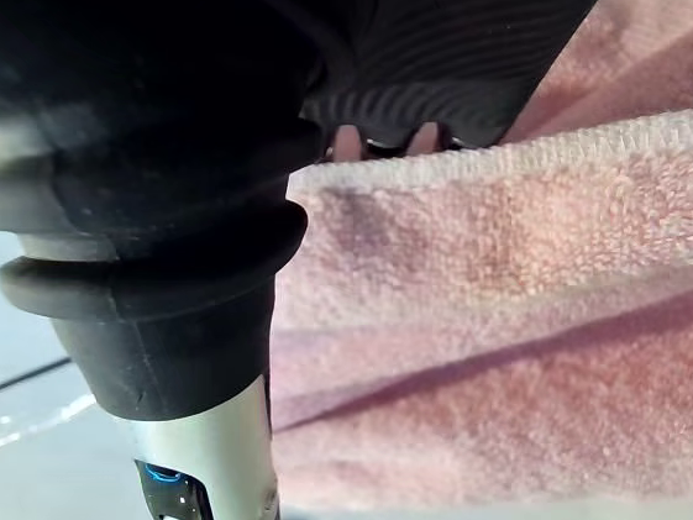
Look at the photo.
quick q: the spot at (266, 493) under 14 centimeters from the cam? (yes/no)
Yes
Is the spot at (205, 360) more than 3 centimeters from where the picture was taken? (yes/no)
Yes
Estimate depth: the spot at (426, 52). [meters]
0.070 meters
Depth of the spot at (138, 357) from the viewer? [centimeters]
6.1 centimeters
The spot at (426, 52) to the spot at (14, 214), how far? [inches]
2.8 inches
